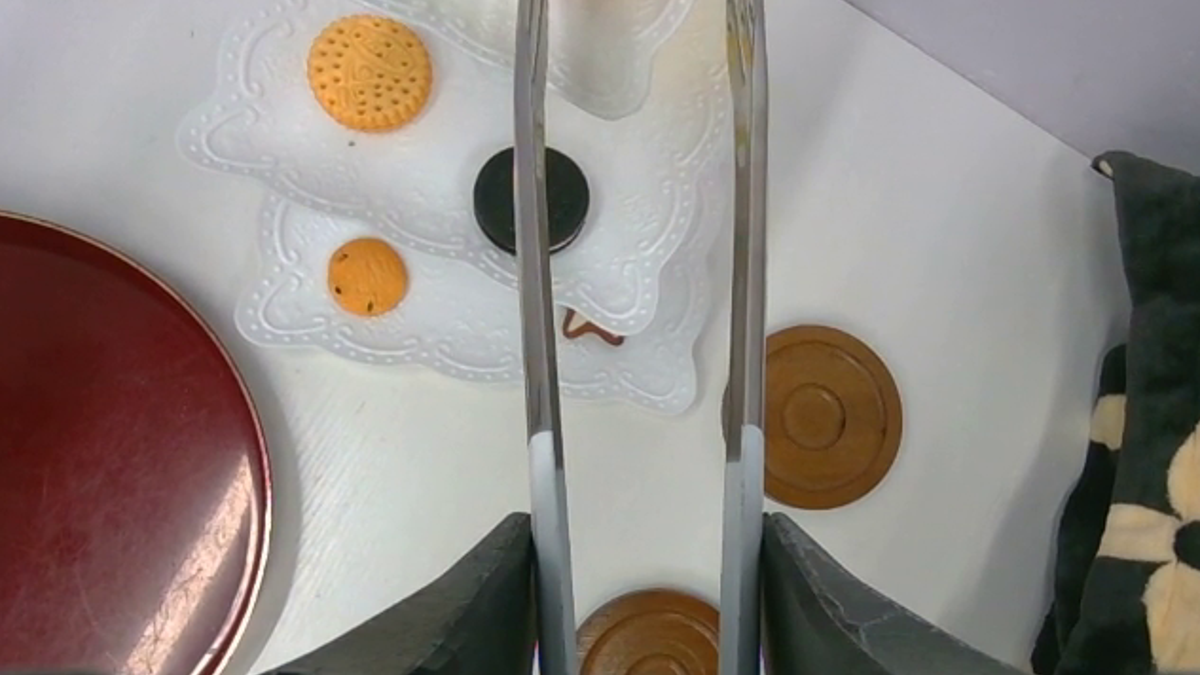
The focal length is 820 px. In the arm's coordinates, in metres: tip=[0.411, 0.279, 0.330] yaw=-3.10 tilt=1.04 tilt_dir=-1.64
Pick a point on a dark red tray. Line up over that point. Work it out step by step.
Dark red tray: at (65, 459)
Spot straight below the gripper: (548, 543)
Error right in the picture ≈ -0.246 m
Error up in the picture ≈ 0.042 m
Picture right, in the arm's axes = (cos(yaw), sin(yaw)) = (cos(-3.10), sin(-3.10)) = (-0.999, -0.042)
Picture up, in the arm's axes = (-sin(yaw), cos(yaw)) = (0.042, -0.999)
Move = error right × picture right + error up × picture up = -0.246 × (-0.999, -0.042) + 0.042 × (0.042, -0.999) = (0.248, -0.032) m
Target = tip + move = (0.411, 0.279) + (0.248, -0.032) = (0.659, 0.247) m
Distance to move = √(0.248² + (-0.032)²) = 0.250 m
Already lined up (within 0.02 m)? 0.250 ≥ 0.02, so no
